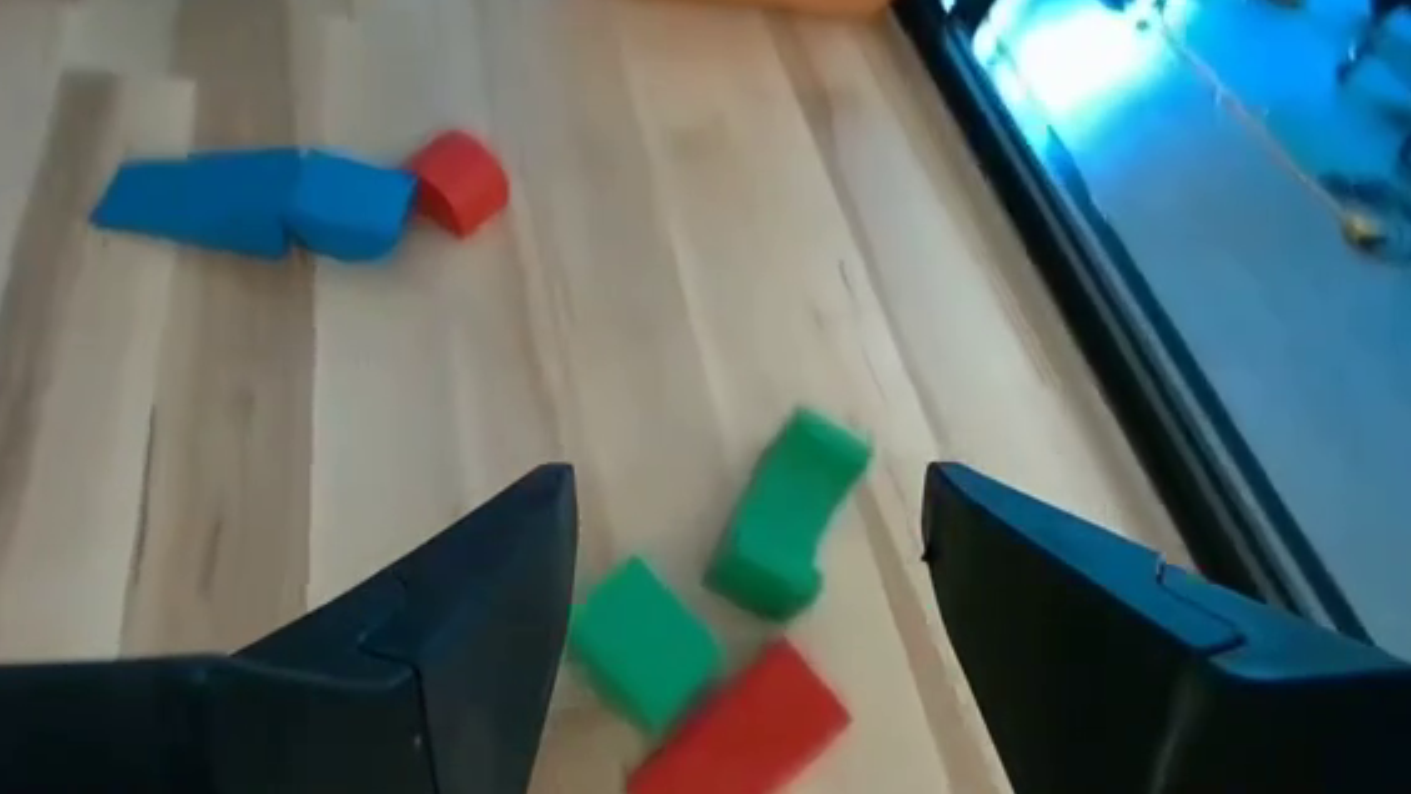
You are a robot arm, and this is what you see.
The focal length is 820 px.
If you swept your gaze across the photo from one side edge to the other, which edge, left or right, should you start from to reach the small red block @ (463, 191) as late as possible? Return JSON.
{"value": "right"}

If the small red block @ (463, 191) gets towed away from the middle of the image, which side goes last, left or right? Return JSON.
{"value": "right"}

